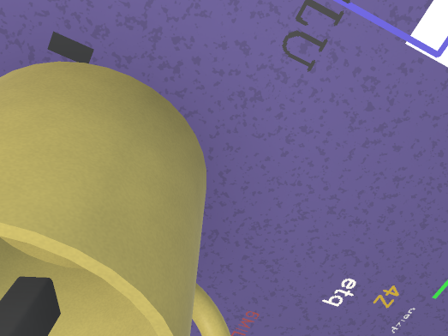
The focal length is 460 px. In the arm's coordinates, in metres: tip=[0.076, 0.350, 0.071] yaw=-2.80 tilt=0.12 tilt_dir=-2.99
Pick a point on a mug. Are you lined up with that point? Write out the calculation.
Mug: pixel (68, 196)
Going straight down, the gripper lands at: (264, 130)
Gap right in the picture ≈ -0.044 m
Gap up in the picture ≈ 0.021 m (measured parallel to the ground, though from here the point appears below the landing spot)
Picture right, in the arm's axes = (cos(yaw), sin(yaw)) = (cos(-2.80), sin(-2.80)) = (-0.942, -0.335)
Picture up, in the arm's axes = (-sin(yaw), cos(yaw)) = (0.335, -0.942)
Move = gap right * picture right + gap up * picture up = -0.044 * (-0.942, -0.335) + 0.021 * (0.335, -0.942) = (0.048, -0.005) m
Target = tip + move = (0.076, 0.350) + (0.048, -0.005) = (0.124, 0.345) m
Distance to move = sqrt(0.048^2 + (-0.005)^2) = 0.048 m
Lined up (within 0.02 m)? 0.048 >= 0.02, so no
